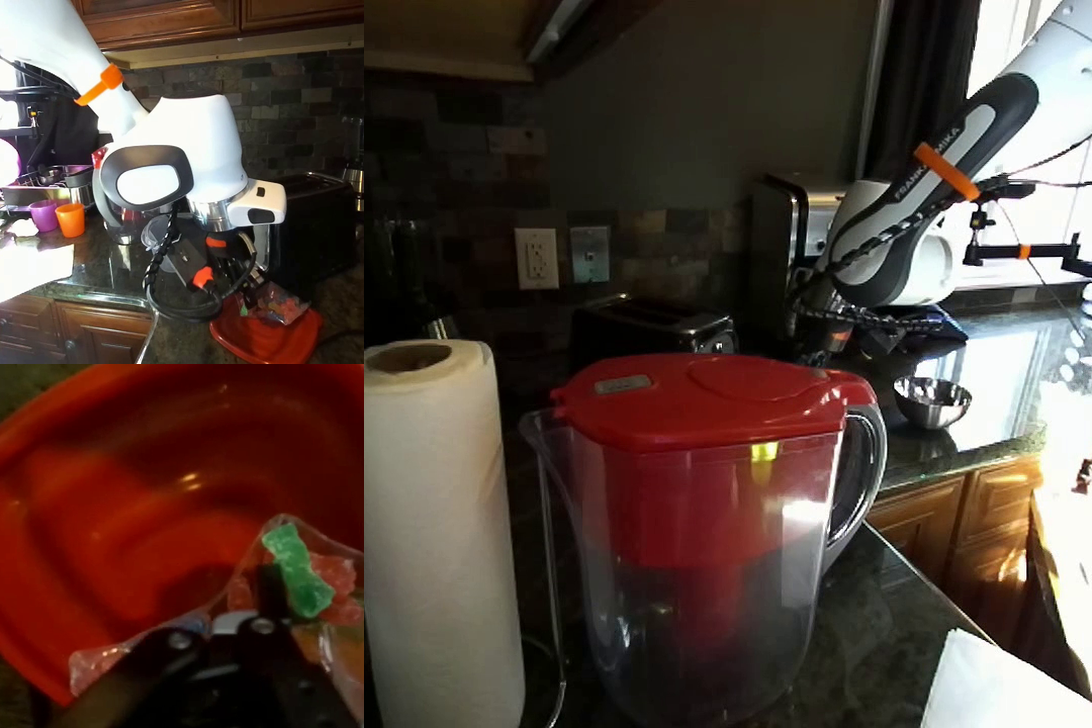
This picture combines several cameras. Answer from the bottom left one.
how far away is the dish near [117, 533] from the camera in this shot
183 mm

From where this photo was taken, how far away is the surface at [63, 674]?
210 mm

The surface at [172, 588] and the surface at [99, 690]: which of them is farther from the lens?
The surface at [172, 588]

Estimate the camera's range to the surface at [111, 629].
205 mm

